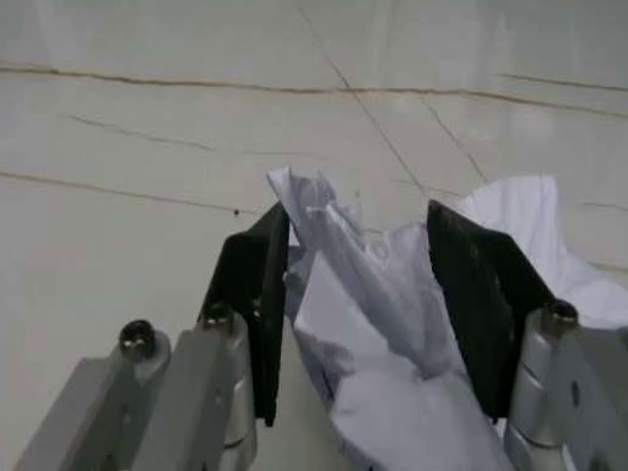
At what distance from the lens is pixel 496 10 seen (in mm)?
357

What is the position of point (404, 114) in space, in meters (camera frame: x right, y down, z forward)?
(0.057, -0.057, 0.247)

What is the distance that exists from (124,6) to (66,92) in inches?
5.06

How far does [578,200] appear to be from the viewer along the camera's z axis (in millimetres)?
199

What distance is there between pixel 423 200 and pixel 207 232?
0.349 ft

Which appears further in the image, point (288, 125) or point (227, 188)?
point (288, 125)

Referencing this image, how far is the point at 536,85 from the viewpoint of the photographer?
27.1cm

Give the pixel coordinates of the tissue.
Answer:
[390, 336]

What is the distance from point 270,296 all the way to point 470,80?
0.232 metres

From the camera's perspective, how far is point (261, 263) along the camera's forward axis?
0.344ft

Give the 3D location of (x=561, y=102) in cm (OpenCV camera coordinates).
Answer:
(16.5, -6.6, 25.7)

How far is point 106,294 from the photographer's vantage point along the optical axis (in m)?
0.165

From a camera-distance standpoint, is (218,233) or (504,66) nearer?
(218,233)

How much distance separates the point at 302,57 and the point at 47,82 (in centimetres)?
18.0

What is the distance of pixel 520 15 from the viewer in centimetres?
34.9

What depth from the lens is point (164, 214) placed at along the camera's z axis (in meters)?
0.194

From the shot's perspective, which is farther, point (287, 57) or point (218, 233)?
point (287, 57)

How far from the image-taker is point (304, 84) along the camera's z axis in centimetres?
27.1
